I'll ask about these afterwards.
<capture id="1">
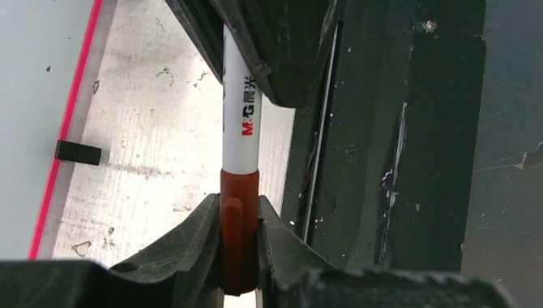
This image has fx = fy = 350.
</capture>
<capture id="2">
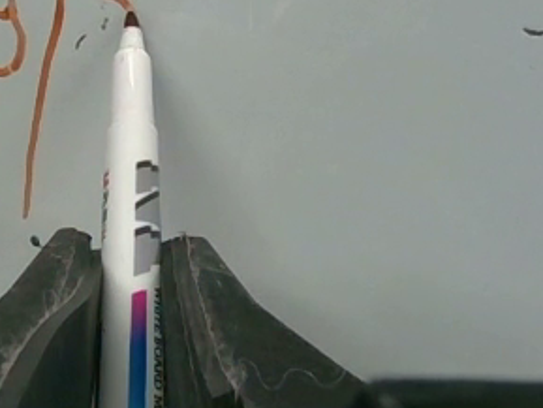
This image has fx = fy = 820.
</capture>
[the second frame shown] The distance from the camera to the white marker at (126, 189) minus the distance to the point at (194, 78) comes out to -40 millimeters.
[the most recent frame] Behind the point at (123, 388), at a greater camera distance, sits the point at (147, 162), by 26 millimeters.
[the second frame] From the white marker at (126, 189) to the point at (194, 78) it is 48 millimeters.
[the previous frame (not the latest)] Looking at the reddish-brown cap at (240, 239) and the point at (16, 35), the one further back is the point at (16, 35).
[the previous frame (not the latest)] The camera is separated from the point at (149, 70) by 269 millimeters.
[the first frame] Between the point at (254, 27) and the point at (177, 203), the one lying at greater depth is the point at (177, 203).
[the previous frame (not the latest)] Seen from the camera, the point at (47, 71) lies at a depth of 216 millimeters.
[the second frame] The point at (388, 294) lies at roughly 192 millimeters from the camera.
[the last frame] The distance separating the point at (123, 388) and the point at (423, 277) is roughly 88 millimeters.
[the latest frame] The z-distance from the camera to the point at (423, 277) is 188 millimeters.
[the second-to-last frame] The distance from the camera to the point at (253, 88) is 87 millimeters.
